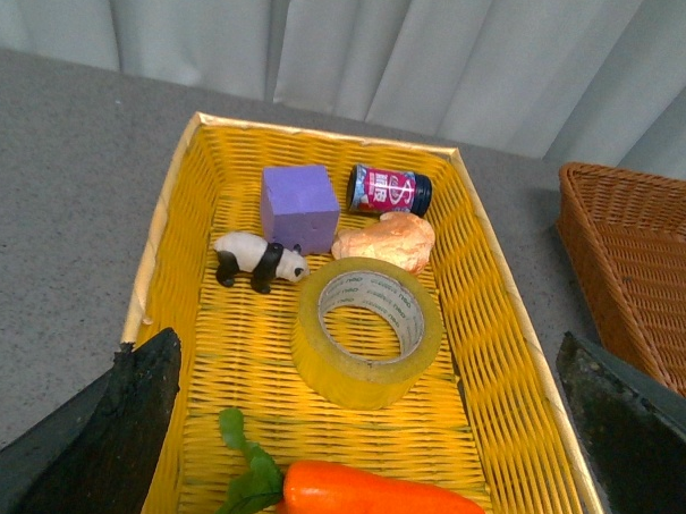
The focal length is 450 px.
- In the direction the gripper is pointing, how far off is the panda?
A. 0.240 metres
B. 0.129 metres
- A
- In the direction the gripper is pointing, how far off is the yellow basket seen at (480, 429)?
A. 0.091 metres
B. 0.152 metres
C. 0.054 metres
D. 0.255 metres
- B
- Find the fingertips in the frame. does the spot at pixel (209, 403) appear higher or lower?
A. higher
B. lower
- B
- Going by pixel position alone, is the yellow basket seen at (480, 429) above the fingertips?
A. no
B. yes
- A
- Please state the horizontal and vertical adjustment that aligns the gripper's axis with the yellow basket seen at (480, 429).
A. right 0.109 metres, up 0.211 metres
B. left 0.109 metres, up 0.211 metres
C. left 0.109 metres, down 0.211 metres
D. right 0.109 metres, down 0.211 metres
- D
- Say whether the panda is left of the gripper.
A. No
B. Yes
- B
